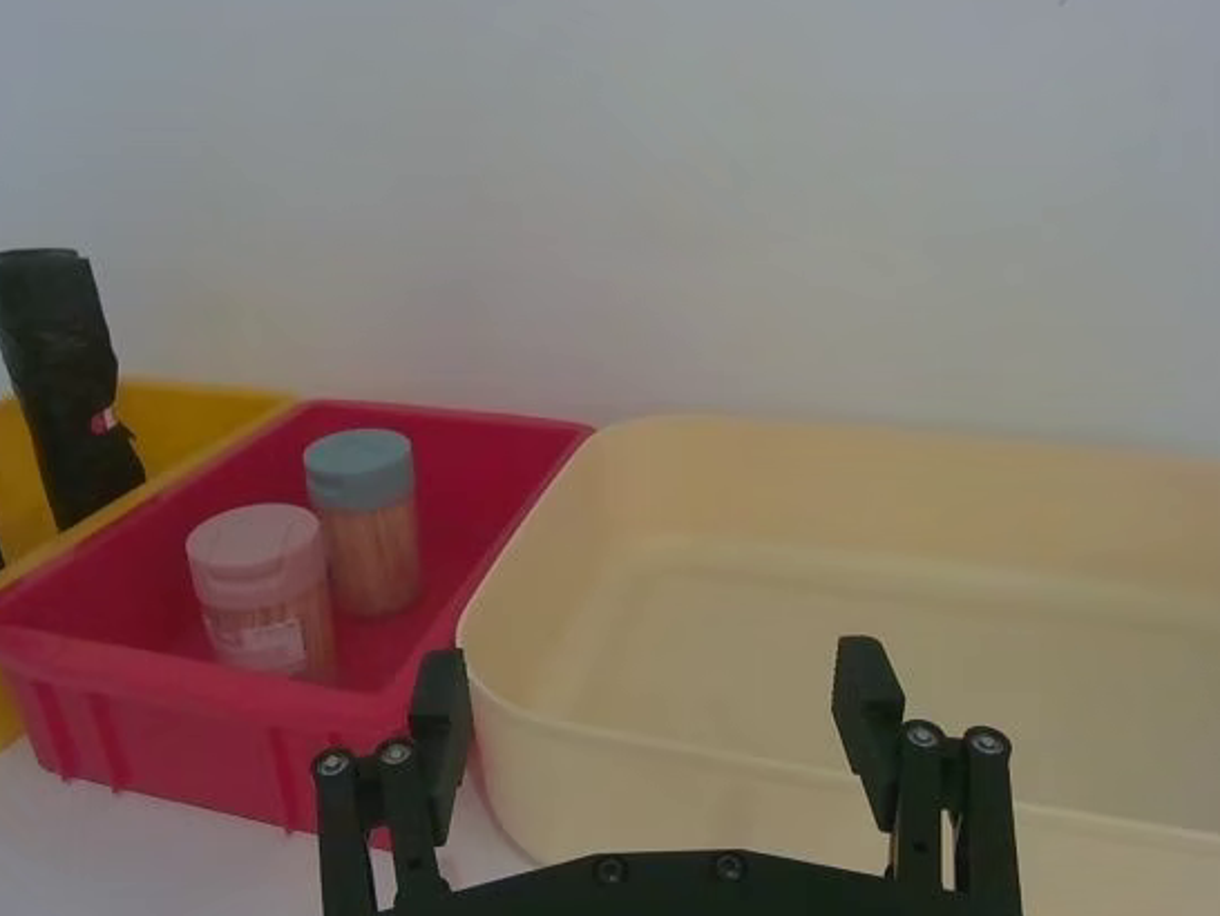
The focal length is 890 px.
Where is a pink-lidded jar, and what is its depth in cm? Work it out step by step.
Location: (260, 555)
Opposite edges: (200, 602), (327, 589)
Span in the image = √((327 − 200)² + (602 − 589)²) = 128 px
Physical span ≈ 4.6 cm
Depth = focal length × physical span / span in the image = 890 × 4.6 / 128 = 32.0 cm
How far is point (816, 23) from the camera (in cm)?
42.8
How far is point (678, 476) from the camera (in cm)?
47.8
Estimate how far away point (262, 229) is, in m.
0.546
